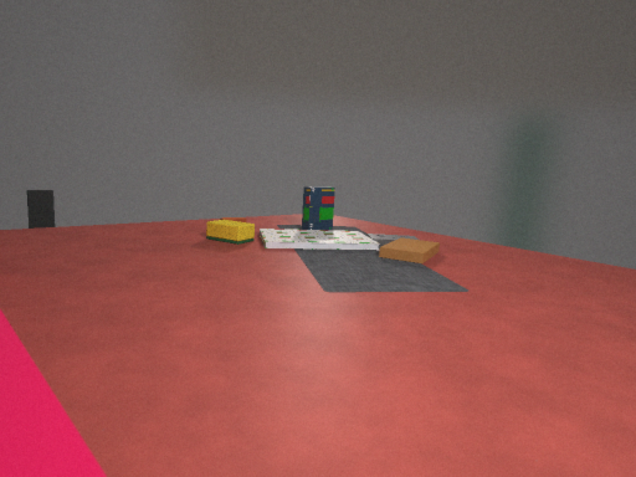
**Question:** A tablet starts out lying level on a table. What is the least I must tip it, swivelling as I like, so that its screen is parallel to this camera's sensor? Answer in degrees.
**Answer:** 80

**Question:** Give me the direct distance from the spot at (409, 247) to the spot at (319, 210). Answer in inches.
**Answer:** 12.9

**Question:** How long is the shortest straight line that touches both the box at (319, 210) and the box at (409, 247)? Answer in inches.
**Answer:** 9.3

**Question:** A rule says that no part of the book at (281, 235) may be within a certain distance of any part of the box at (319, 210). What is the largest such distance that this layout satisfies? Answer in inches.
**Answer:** 2.0

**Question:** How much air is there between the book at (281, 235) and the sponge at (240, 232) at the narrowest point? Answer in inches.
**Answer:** 0.7

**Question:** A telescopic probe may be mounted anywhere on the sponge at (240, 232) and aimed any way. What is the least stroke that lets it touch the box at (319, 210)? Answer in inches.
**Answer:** 7.8

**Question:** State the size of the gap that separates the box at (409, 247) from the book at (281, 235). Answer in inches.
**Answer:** 0.9

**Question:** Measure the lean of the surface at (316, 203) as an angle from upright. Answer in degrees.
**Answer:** 0

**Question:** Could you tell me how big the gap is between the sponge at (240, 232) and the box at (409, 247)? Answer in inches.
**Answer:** 10.7

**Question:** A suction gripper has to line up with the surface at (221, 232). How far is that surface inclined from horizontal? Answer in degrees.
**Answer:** 90

